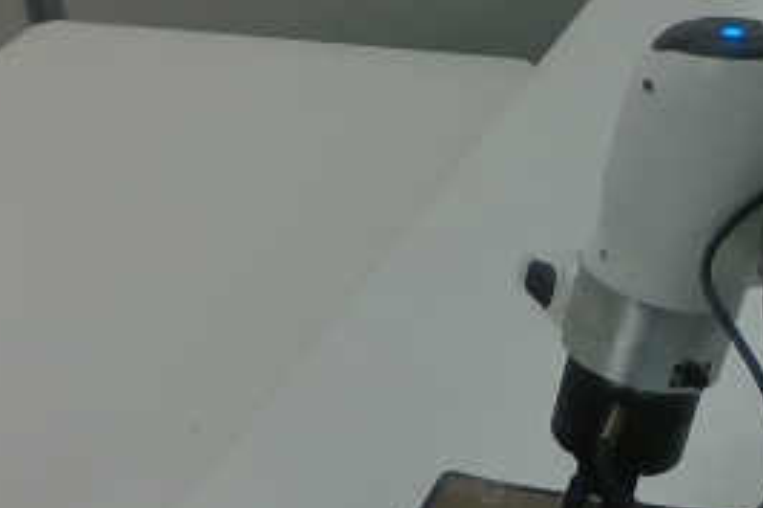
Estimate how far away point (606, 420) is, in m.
0.908
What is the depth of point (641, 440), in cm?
91.1
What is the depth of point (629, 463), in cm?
91.7
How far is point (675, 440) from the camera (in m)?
0.921
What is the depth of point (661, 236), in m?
0.851
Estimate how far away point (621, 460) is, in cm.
91.6
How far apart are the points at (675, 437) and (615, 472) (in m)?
0.036
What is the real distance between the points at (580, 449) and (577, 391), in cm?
3.1
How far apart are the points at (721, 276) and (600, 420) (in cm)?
10.0
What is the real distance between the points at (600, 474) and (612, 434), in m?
0.025
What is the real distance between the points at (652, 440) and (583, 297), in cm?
8.4
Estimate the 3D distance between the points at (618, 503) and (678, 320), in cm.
12.5
